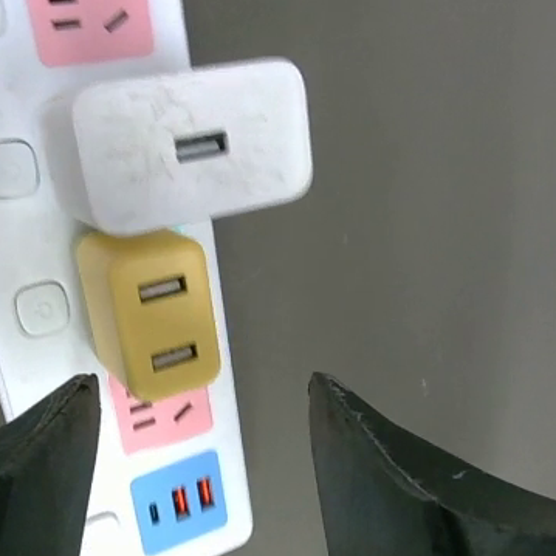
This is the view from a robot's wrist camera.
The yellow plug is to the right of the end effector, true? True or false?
False
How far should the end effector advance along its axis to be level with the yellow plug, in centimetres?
1.4 cm
